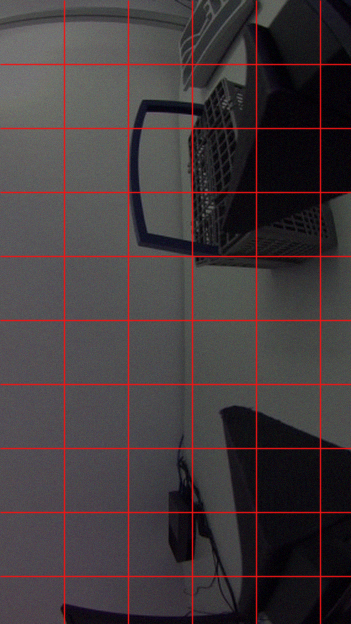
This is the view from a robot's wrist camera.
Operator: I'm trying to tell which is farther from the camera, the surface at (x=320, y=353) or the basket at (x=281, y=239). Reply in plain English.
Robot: Looking at the surface at (x=320, y=353) and the basket at (x=281, y=239), the one further back is the surface at (x=320, y=353).
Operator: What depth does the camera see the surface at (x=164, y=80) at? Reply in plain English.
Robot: The z-distance from the camera to the surface at (x=164, y=80) is 0.851 m.
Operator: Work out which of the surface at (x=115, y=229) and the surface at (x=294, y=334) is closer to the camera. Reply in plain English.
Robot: Checking the surface at (x=115, y=229) against the surface at (x=294, y=334), the one with less depth is the surface at (x=294, y=334).
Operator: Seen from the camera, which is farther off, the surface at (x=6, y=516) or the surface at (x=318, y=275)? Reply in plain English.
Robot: Given the surface at (x=6, y=516) and the surface at (x=318, y=275), the farther one from the lens is the surface at (x=6, y=516).
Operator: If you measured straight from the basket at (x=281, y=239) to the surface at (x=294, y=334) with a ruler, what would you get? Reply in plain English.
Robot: The surface at (x=294, y=334) lies at a distance from the basket at (x=281, y=239) of about 0.147 m.
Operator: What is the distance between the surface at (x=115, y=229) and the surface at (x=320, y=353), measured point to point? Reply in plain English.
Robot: The straight-line distance between the surface at (x=115, y=229) and the surface at (x=320, y=353) is 0.662 m.
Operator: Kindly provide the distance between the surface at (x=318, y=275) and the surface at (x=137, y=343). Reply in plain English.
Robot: Going straight from the surface at (x=318, y=275) to the surface at (x=137, y=343) covers 0.576 m.
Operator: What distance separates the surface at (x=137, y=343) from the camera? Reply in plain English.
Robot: From the viewpoint of this photo, the surface at (x=137, y=343) is 0.787 m away.
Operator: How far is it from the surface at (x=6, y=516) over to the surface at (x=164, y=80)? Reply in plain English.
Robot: Straight-line distance, the surface at (x=6, y=516) to the surface at (x=164, y=80): 1.735 m.
